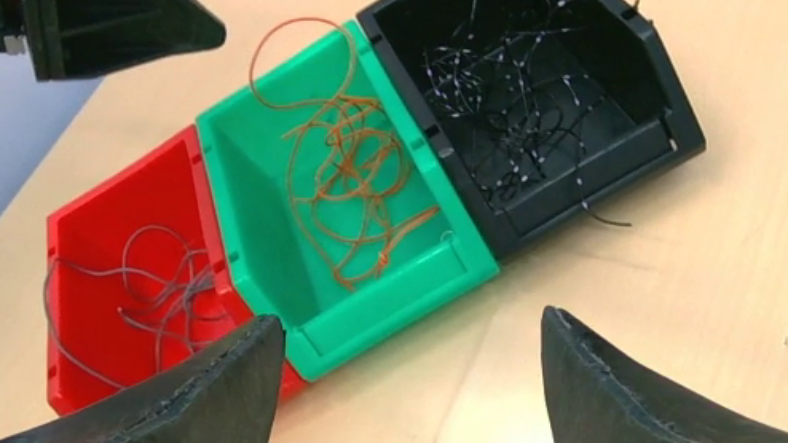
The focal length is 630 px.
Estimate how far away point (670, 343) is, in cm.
29.7
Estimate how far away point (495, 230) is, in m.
0.32
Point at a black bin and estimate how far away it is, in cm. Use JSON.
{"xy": [536, 82], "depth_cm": 40.3}
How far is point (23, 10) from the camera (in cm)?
23.6
